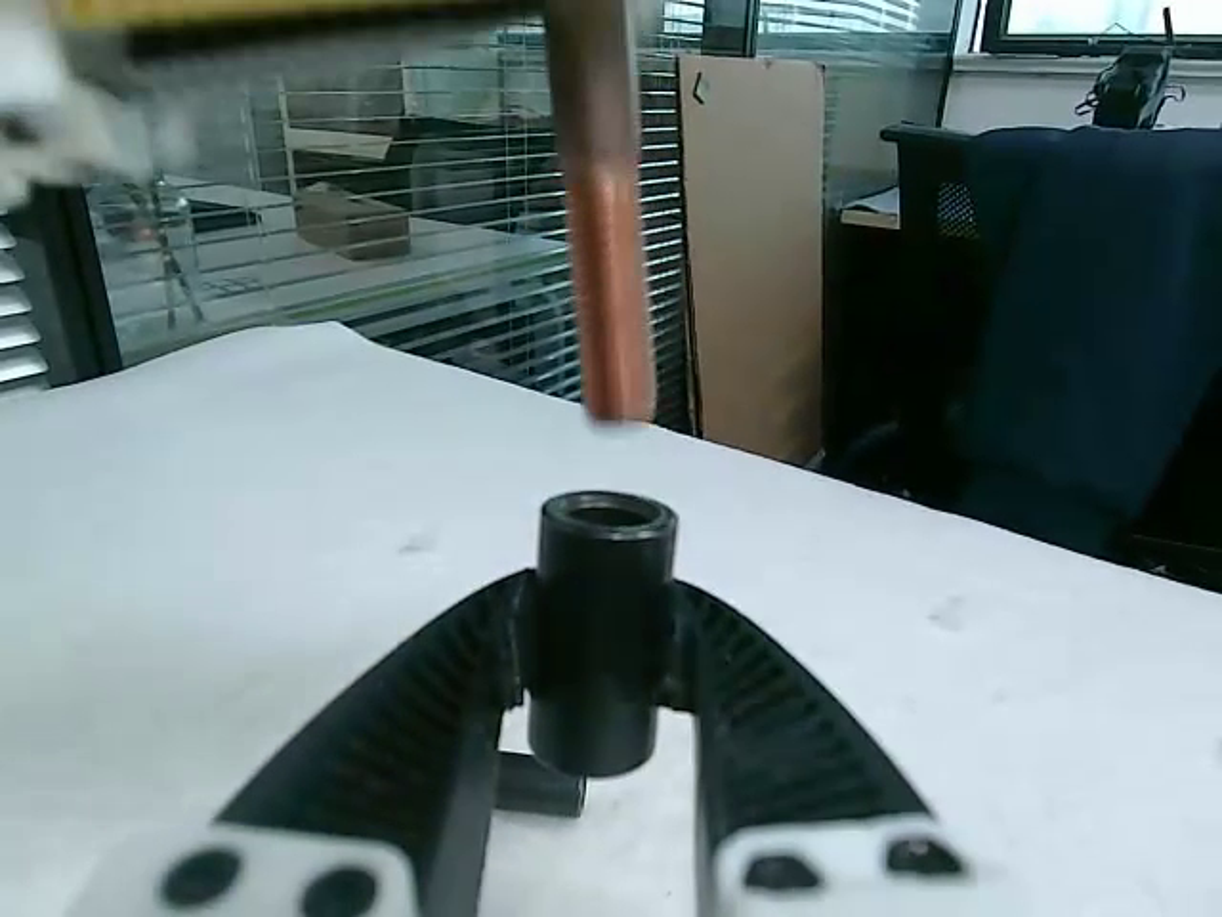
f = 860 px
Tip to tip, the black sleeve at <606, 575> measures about 4.1 cm.
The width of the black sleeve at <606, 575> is 2.1 cm.
